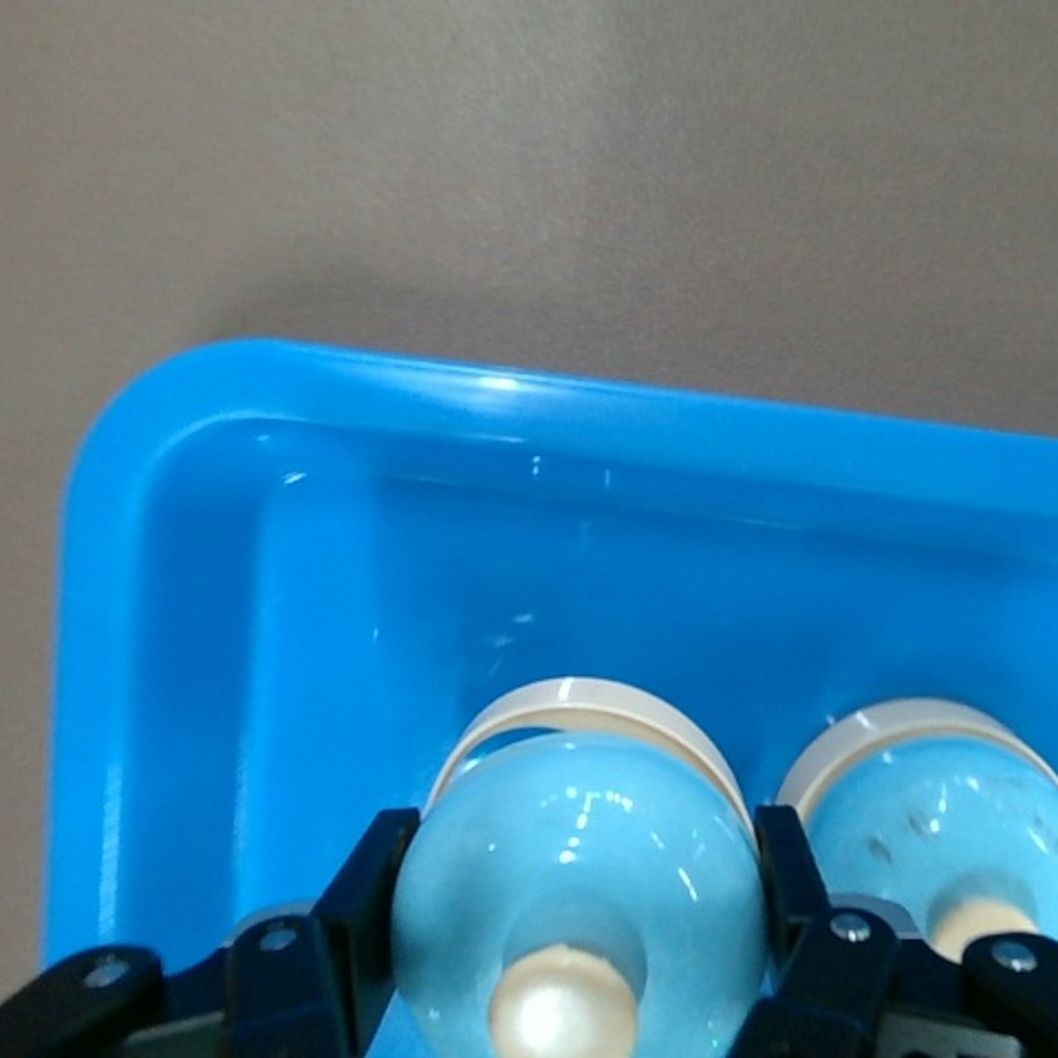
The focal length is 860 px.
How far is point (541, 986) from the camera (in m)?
0.108
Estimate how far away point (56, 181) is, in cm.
17.6
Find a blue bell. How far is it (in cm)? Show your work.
Position in the image: (574, 871)
Endpoints: (402, 867), (759, 867)
Size in pixels = 759 - 402 = 357 px
Actual size: about 5.3 cm
Distance = focal length * actual size / size in pixels = 860 * 5.3 / 357 = 12.8 cm
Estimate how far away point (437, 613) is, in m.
0.186
